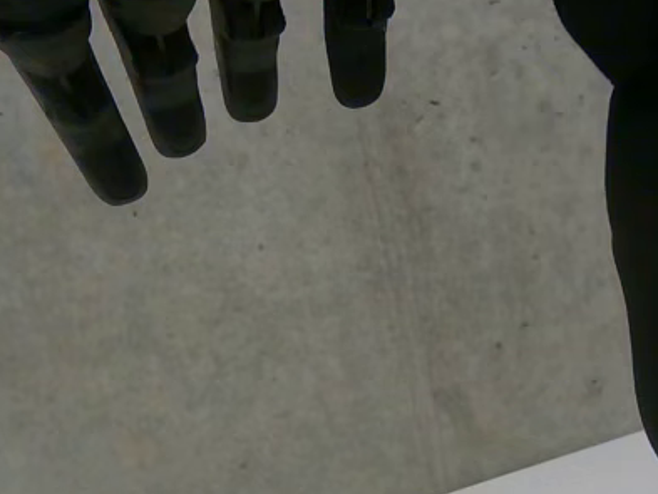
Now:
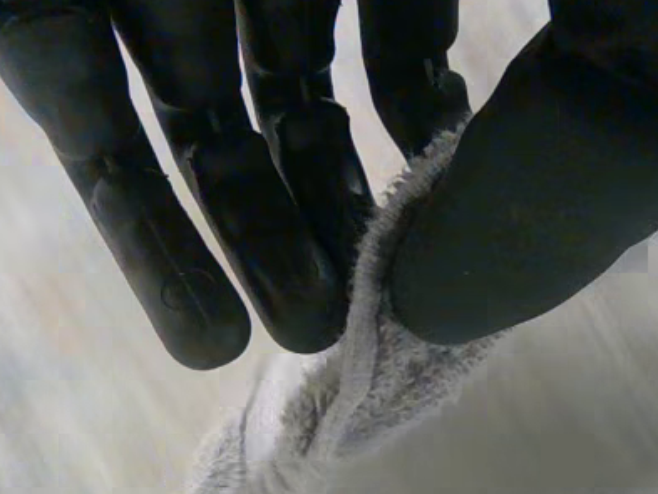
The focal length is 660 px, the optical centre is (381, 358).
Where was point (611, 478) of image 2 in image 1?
[384, 478]
